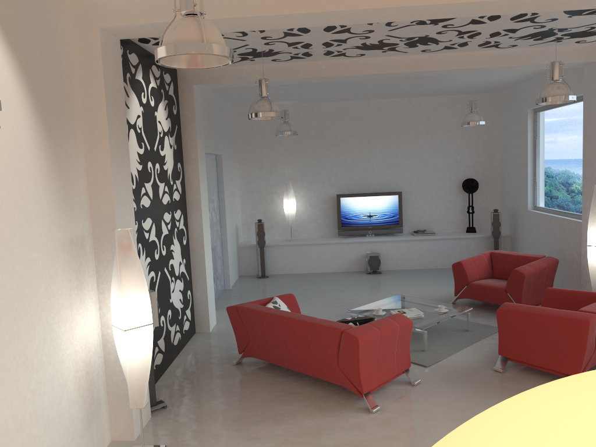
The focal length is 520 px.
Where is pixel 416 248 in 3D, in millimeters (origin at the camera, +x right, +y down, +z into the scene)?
(2402, 513, 10466)

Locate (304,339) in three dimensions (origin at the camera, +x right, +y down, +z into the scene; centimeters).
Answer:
(6, 109, 489)

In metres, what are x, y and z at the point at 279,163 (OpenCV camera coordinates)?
(-0.40, -1.29, 11.02)

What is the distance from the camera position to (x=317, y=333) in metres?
4.74

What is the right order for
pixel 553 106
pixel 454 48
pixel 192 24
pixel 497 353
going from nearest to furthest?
pixel 192 24, pixel 497 353, pixel 454 48, pixel 553 106

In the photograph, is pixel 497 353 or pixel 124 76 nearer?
pixel 124 76

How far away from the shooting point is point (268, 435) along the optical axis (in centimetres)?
423

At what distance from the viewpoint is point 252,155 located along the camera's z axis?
11.0 metres

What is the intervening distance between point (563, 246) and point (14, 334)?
7649 mm

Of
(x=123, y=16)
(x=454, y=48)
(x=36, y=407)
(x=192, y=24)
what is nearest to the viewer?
(x=192, y=24)

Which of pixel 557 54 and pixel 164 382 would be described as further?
pixel 557 54

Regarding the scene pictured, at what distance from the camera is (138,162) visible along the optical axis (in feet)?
16.9

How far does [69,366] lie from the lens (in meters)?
3.64

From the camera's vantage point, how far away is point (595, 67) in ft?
21.3

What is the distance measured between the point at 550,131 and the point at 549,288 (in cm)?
382

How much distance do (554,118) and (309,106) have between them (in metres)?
4.70

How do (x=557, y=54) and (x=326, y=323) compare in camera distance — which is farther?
(x=557, y=54)

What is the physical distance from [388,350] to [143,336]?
226 centimetres

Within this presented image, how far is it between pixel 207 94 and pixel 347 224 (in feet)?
13.5

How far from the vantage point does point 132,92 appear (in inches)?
200

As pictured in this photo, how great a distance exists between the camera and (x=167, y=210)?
6.04 m

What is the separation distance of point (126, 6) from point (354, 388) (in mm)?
3671

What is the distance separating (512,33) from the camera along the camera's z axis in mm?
5594
